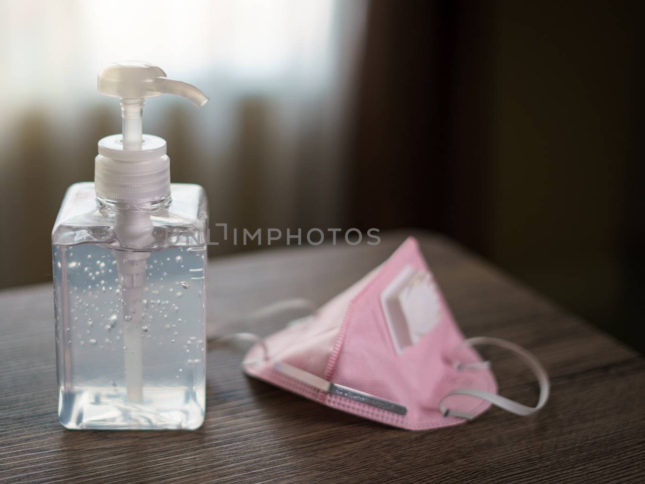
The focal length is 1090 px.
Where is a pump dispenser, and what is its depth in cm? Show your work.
Location: (131, 277)
Opposite edges: (127, 426), (136, 61)
Span in pixels = √((136 − 127)² + (426 − 61)²) = 365 px
Actual span ≈ 16.5 cm
Depth = focal length × actual span / span in pixels = 1090 × 16.5 / 365 = 49.3 cm
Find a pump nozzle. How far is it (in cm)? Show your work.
Location: (133, 190)
Opposite edges: (131, 400), (139, 61)
Span in pixels = √((139 − 131)² + (400 − 61)²) = 339 px
Actual span ≈ 14.8 cm
Depth = focal length × actual span / span in pixels = 1090 × 14.8 / 339 = 47.6 cm
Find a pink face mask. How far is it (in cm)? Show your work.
Location: (389, 352)
Opposite edges: (240, 334), (546, 372)
Span in pixels = √((546 − 240)² + (372 − 334)²) = 308 px
Actual span ≈ 15.0 cm
Depth = focal length × actual span / span in pixels = 1090 × 15.0 / 308 = 53.1 cm
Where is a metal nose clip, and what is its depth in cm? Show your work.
Location: (340, 389)
Opposite edges: (274, 366), (405, 413)
Span in pixels = √((405 − 274)² + (413 − 366)²) = 139 px
Actual span ≈ 6.6 cm
Depth = focal length × actual span / span in pixels = 1090 × 6.6 / 139 = 51.8 cm
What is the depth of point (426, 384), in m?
0.533
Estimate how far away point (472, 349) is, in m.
0.573
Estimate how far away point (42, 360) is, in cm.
54.8
